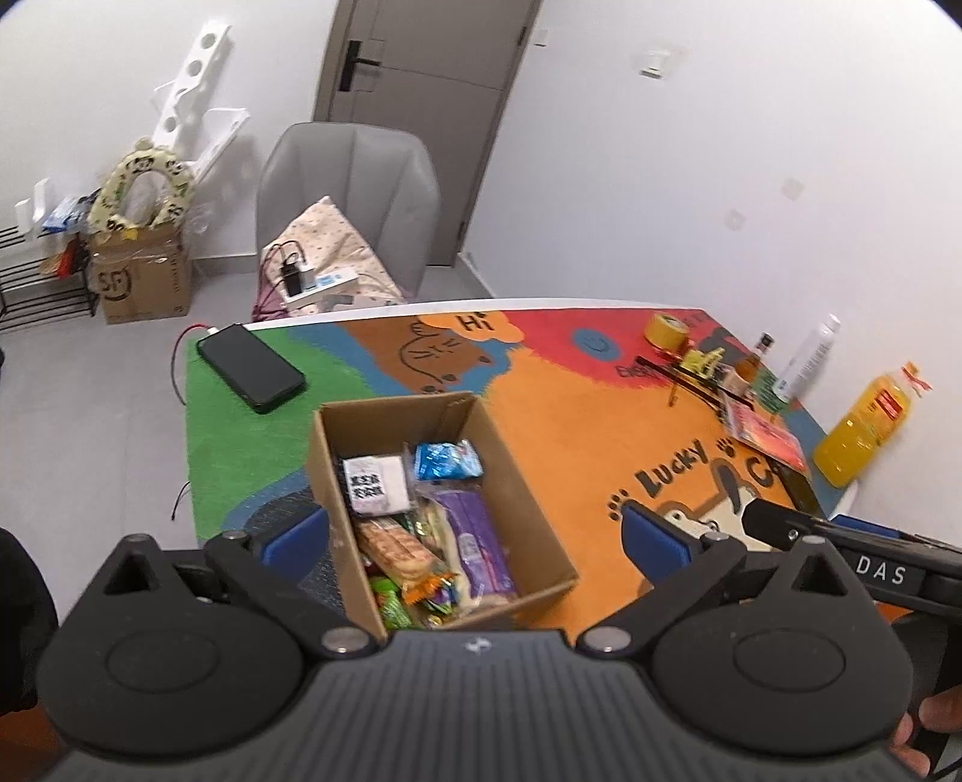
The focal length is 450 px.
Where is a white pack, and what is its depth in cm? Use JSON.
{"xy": [374, 485], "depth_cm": 36.6}
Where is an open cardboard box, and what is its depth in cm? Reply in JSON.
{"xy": [517, 476], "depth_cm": 38.0}
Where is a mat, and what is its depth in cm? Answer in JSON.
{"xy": [572, 434], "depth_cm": 58.5}
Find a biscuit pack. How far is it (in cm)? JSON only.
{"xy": [400, 551], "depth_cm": 33.5}
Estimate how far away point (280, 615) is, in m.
0.063
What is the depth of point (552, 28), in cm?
143.5
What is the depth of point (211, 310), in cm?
164.0
